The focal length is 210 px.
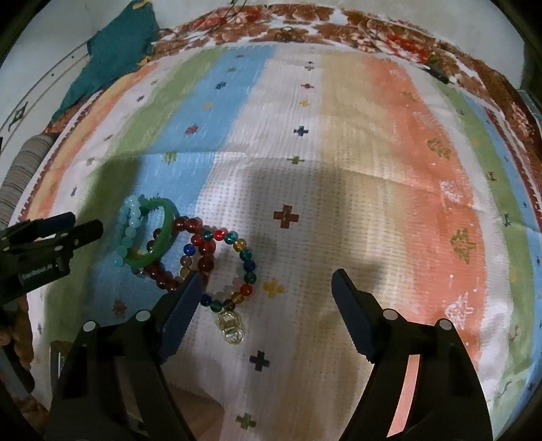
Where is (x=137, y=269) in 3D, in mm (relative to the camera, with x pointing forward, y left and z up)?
(165, 126, -45)

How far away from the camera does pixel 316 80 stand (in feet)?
0.900

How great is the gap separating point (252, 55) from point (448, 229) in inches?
18.22

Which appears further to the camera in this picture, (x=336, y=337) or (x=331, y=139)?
(x=331, y=139)

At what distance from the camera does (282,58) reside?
0.322 meters

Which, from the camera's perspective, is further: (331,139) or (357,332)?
(331,139)

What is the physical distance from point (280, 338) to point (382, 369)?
0.333 feet

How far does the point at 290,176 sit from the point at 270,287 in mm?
99

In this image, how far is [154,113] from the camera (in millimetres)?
276

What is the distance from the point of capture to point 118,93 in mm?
358

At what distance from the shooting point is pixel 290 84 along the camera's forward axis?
0.886ft

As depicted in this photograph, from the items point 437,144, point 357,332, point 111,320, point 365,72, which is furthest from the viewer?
point 365,72

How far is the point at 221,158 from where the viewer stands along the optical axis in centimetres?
20.7

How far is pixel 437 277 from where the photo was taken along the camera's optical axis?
0.140 m

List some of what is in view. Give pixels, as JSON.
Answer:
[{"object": "multicoloured bead bracelet", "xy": [249, 268]}, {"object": "dark red bead bracelet", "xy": [203, 251]}]

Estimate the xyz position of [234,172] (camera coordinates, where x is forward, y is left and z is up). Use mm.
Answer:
(195, 35, 47)

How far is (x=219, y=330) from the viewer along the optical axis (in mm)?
140

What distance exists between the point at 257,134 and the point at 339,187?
11.1 centimetres
